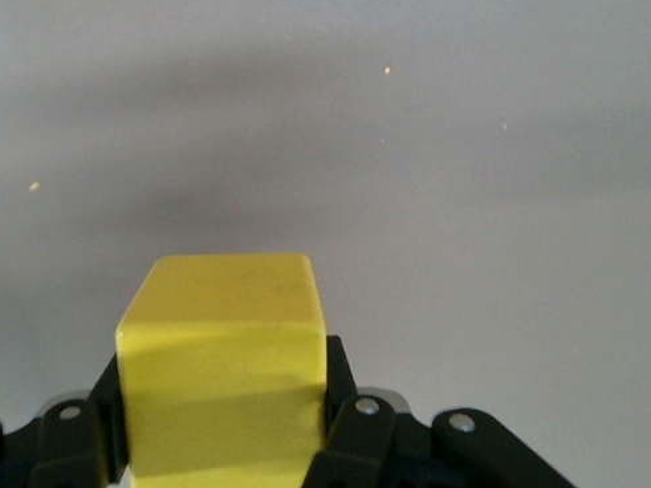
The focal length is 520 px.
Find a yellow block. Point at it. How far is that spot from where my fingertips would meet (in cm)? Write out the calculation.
Where the fingertips would meet: pixel (231, 360), depth ≈ 16.4 cm
Yellow block: pixel (219, 336), depth ≈ 12.1 cm
Ahead = object depth - fingertip depth = 12.1 - 16.4 = -4.3 cm
Right of the fingertips ≈ 0.0 cm
Down from the fingertips ≈ -2.1 cm
Straight-line distance = √(ahead² + right² + down²) = √((-4.3)² + 0.0² + (-2.1)²) = 4.8 cm
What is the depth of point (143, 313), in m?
0.128
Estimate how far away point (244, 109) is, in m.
0.327
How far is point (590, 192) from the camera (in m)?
0.330
